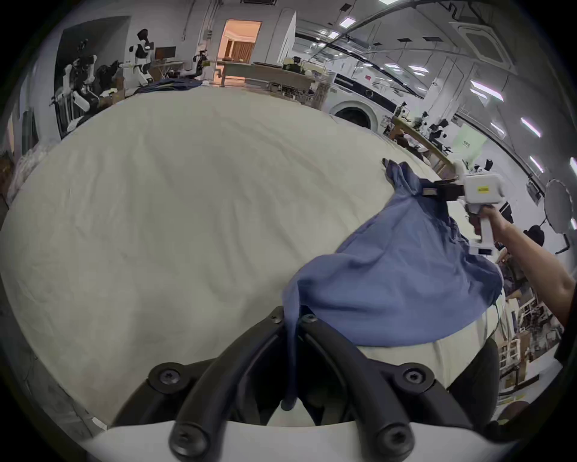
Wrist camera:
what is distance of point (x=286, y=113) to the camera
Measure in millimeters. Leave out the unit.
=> 488
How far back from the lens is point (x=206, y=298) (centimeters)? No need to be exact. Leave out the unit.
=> 12
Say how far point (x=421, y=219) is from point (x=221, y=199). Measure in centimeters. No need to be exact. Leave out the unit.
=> 36
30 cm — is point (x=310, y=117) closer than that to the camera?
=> No
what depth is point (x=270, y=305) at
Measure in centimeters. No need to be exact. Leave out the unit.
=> 13
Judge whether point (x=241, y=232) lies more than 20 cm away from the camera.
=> No
